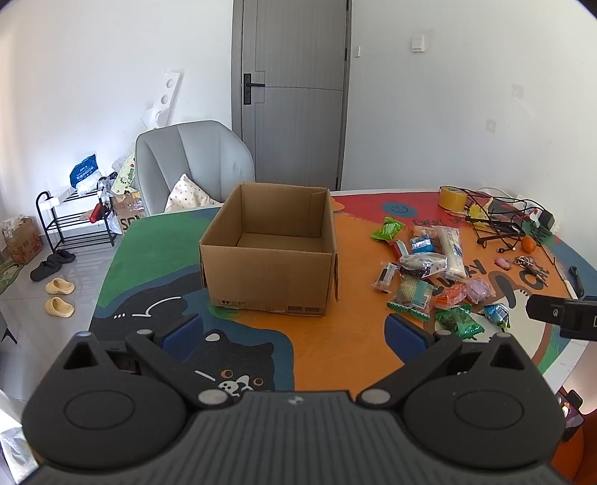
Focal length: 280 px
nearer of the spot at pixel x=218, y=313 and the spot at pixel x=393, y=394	The spot at pixel x=393, y=394.
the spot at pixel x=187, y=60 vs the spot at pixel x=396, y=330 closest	The spot at pixel x=396, y=330.
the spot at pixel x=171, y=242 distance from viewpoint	471 mm.
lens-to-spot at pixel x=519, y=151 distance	676 mm.
